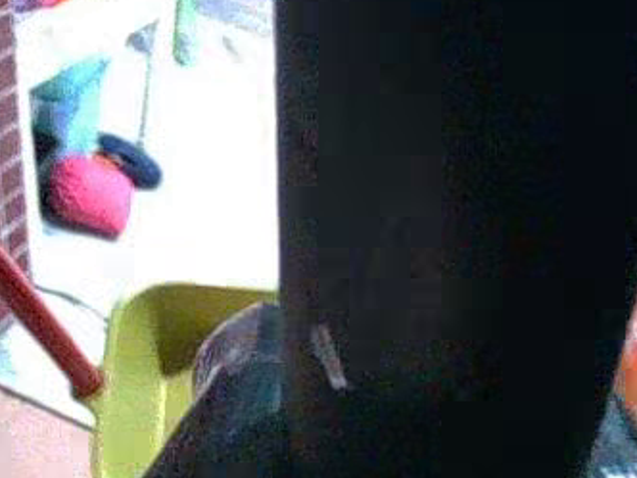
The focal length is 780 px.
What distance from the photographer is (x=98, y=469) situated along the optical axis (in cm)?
55.0

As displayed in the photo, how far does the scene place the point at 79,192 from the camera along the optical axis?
1.234 meters

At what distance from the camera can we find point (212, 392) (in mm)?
69

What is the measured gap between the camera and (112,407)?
589 millimetres

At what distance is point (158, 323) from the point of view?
66.6 centimetres

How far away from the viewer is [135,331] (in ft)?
2.119

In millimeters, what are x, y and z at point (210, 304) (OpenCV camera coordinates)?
(-94, 57, 671)

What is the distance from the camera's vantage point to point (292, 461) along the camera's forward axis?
0.202 ft

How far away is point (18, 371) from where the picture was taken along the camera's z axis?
1016mm

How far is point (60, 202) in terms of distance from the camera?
1241mm
